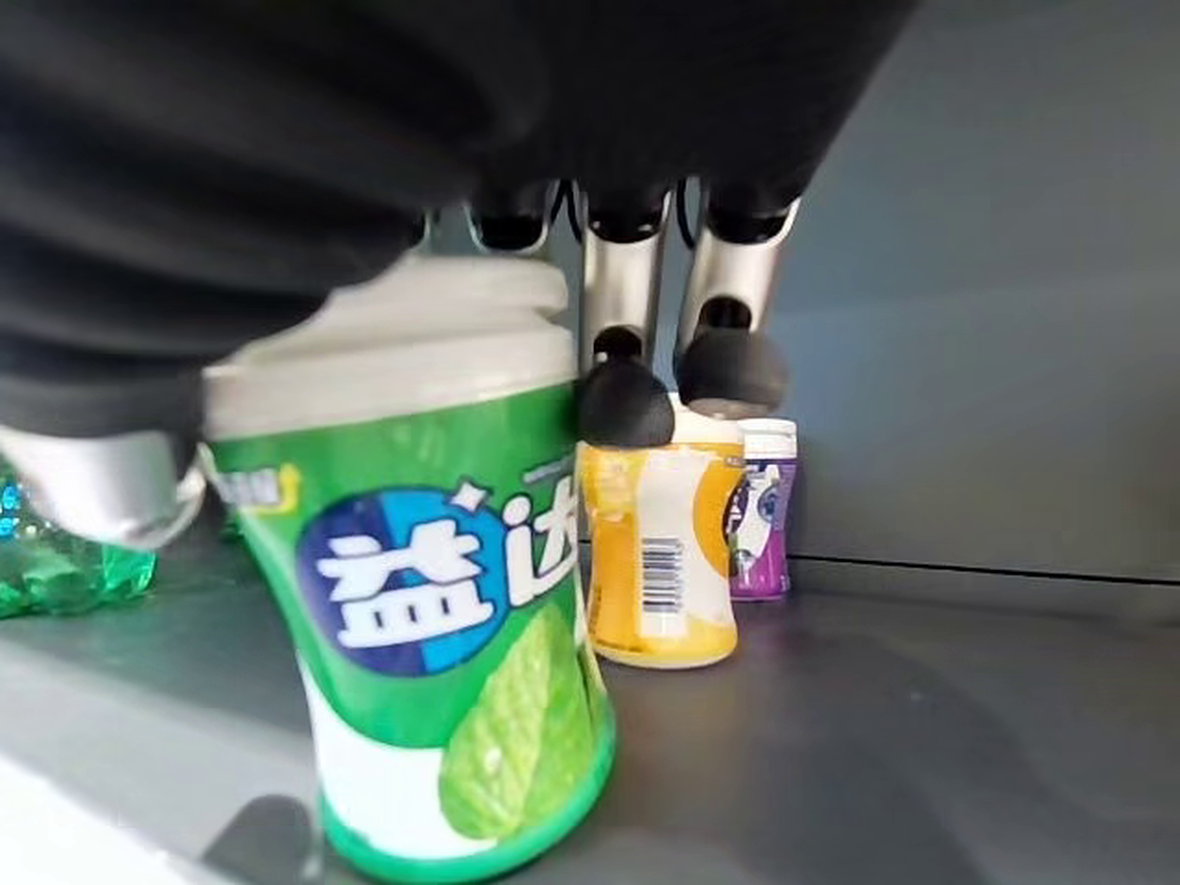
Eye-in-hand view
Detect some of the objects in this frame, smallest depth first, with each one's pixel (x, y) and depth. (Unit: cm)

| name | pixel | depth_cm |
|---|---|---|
| green plastic bottle | [395, 465] | 7.6 |
| yellow gum bottle | [660, 596] | 18.0 |
| green plastic bottle | [47, 568] | 24.7 |
| purple gum bottle | [756, 520] | 27.6 |

